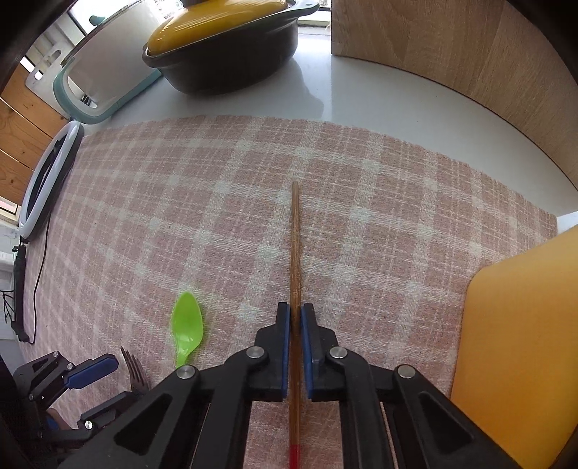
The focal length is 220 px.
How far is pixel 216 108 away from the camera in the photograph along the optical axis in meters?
0.173

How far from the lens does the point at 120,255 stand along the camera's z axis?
15.2 centimetres

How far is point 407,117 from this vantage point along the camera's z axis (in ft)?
0.489

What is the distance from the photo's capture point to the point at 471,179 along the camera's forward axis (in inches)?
5.09

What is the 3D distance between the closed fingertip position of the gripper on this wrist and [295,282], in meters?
0.018

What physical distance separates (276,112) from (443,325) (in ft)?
0.676

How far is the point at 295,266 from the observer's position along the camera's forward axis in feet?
0.432

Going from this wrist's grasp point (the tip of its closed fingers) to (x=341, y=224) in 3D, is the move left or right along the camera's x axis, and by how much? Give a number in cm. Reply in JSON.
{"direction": "right", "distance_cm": 3.0}

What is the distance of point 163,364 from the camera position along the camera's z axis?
13.0 centimetres

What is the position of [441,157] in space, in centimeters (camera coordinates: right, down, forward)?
(12.1, -7.5, 13.6)

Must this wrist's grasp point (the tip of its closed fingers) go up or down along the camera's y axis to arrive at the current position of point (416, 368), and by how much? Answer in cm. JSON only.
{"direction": "down", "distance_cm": 3.9}

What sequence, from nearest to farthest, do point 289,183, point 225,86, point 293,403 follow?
point 293,403 → point 289,183 → point 225,86

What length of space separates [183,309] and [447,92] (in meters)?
0.329

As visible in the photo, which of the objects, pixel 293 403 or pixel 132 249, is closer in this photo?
pixel 293 403

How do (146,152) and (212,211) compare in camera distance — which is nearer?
(212,211)

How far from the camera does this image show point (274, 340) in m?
0.088

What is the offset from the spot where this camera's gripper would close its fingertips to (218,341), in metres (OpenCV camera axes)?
(-0.048, 0.022, 0.000)

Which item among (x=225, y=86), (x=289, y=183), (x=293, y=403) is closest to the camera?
(x=293, y=403)

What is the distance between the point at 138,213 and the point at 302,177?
0.142m

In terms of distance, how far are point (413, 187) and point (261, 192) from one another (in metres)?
0.106

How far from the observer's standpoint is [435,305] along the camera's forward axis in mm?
117

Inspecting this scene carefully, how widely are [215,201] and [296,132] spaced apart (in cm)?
8.0

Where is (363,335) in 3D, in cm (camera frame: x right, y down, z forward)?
(4.3, 5.0, 12.0)

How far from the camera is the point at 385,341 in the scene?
0.386 ft

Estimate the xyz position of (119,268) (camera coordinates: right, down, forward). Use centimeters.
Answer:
(-14.9, 1.5, 15.0)

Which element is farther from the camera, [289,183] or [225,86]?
[225,86]

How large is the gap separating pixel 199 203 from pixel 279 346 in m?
0.117
